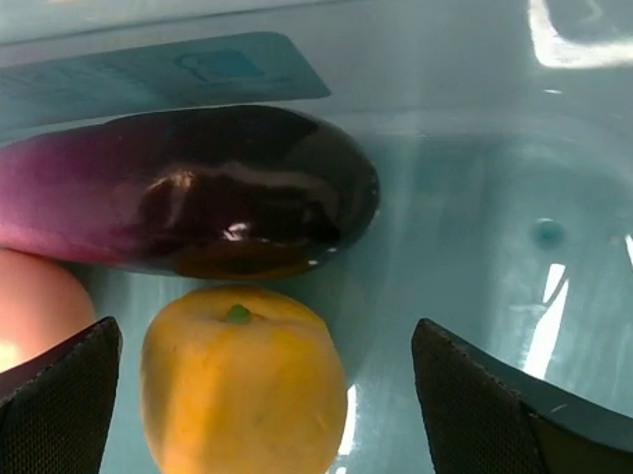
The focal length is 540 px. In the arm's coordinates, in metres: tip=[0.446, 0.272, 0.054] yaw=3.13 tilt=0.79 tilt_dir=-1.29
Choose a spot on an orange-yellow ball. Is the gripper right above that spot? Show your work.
Orange-yellow ball: pixel (245, 398)
Going straight down, the gripper lands at: (261, 354)
Offset right in the picture ~ 0.003 m
Offset up in the picture ~ -0.005 m
Picture right, in the arm's axes = (cos(yaw), sin(yaw)) = (cos(3.13), sin(3.13)) = (-1.000, 0.012)
Picture up, in the arm's axes = (-sin(yaw), cos(yaw)) = (-0.012, -1.000)
Move = offset right * picture right + offset up * picture up = 0.003 * (-1.000, 0.012) + (-0.005) * (-0.012, -1.000) = (-0.003, 0.005) m
Goal = tip + move = (0.446, 0.272) + (-0.003, 0.005) = (0.443, 0.277) m
Distance to move = sqrt((-0.003)**2 + 0.005**2) = 0.006 m
Lined up (within 0.02 m)? 0.006 < 0.02, so yes
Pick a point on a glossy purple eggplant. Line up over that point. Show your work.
Glossy purple eggplant: pixel (148, 187)
Going straight down, the gripper lands at: (261, 354)
Offset right in the picture ~ -0.024 m
Offset up in the picture ~ 0.045 m
Picture right, in the arm's axes = (cos(yaw), sin(yaw)) = (cos(3.13), sin(3.13)) = (-1.000, 0.012)
Picture up, in the arm's axes = (-sin(yaw), cos(yaw)) = (-0.012, -1.000)
Move = offset right * picture right + offset up * picture up = -0.024 * (-1.000, 0.012) + 0.045 * (-0.012, -1.000) = (0.023, -0.045) m
Goal = tip + move = (0.446, 0.272) + (0.023, -0.045) = (0.469, 0.227) m
Distance to move = sqrt(0.023**2 + (-0.045)**2) = 0.051 m
Lined up to begin with (within 0.02 m)? 0.051 >= 0.02, so no
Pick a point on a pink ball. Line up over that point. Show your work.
Pink ball: pixel (4, 310)
Going straight down, the gripper lands at: (261, 354)
Offset right in the picture ~ -0.079 m
Offset up in the picture ~ 0.010 m
Picture right, in the arm's axes = (cos(yaw), sin(yaw)) = (cos(3.13), sin(3.13)) = (-1.000, 0.012)
Picture up, in the arm's axes = (-sin(yaw), cos(yaw)) = (-0.012, -1.000)
Move = offset right * picture right + offset up * picture up = -0.079 * (-1.000, 0.012) + 0.010 * (-0.012, -1.000) = (0.079, -0.011) m
Goal = tip + move = (0.446, 0.272) + (0.079, -0.011) = (0.525, 0.261) m
Distance to move = sqrt(0.079**2 + (-0.011)**2) = 0.080 m
Lined up to begin with (within 0.02 m)? 0.080 >= 0.02, so no
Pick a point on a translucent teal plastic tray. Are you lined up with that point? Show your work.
Translucent teal plastic tray: pixel (592, 166)
Going straight down, the gripper lands at: (261, 354)
Offset right in the picture ~ 0.085 m
Offset up in the picture ~ 0.051 m
Picture right, in the arm's axes = (cos(yaw), sin(yaw)) = (cos(3.13), sin(3.13)) = (-1.000, 0.012)
Picture up, in the arm's axes = (-sin(yaw), cos(yaw)) = (-0.012, -1.000)
Move = offset right * picture right + offset up * picture up = 0.085 * (-1.000, 0.012) + 0.051 * (-0.012, -1.000) = (-0.086, -0.050) m
Goal = tip + move = (0.446, 0.272) + (-0.086, -0.050) = (0.360, 0.222) m
Distance to move = sqrt((-0.086)**2 + (-0.050)**2) = 0.099 m
Lined up (within 0.02 m)? 0.099 >= 0.02, so no
